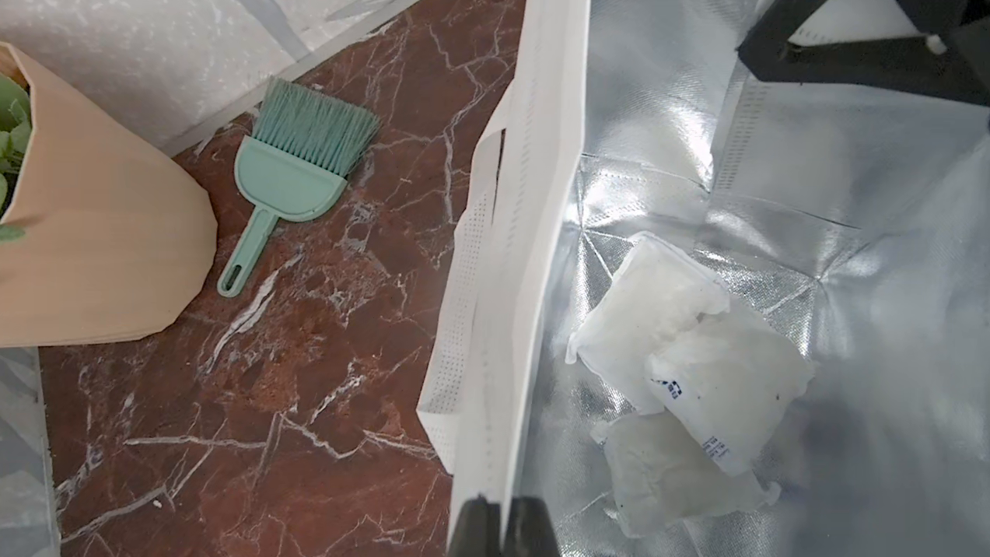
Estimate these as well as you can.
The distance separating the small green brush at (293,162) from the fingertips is 44.6 centimeters.
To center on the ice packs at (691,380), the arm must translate right.
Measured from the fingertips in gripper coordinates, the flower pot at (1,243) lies 29.2 centimeters to the left, 5.6 centimeters down and 20.5 centimeters forward.
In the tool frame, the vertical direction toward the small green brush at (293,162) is down.
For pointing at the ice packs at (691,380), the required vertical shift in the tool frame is down.
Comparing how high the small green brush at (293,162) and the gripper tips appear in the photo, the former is higher.
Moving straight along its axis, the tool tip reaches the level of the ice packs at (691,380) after 17.0 centimeters.
